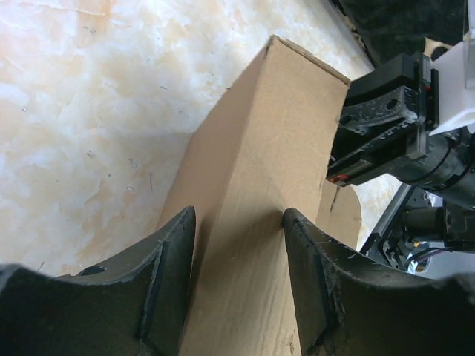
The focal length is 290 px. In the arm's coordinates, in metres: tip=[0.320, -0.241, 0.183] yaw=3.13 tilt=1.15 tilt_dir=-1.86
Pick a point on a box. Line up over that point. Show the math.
Box: at (254, 163)
Spot straight below the gripper: (243, 215)
Error right in the image ≈ 0.002 m
Error up in the image ≈ 0.026 m
Image right, in the arm's axes = (cos(yaw), sin(yaw)) = (cos(3.13), sin(3.13)) = (-1.000, 0.012)
Image up, in the arm's axes = (-sin(yaw), cos(yaw)) = (-0.012, -1.000)
Move = error right * image right + error up * image up = 0.002 * (-1.000, 0.012) + 0.026 * (-0.012, -1.000) = (-0.002, -0.026) m
Goal = tip + move = (0.320, -0.241) + (-0.002, -0.026) = (0.318, -0.267) m
Length of the move = sqrt((-0.002)^2 + (-0.026)^2) = 0.026 m
Lined up already (within 0.02 m)? 0.026 >= 0.02, so no
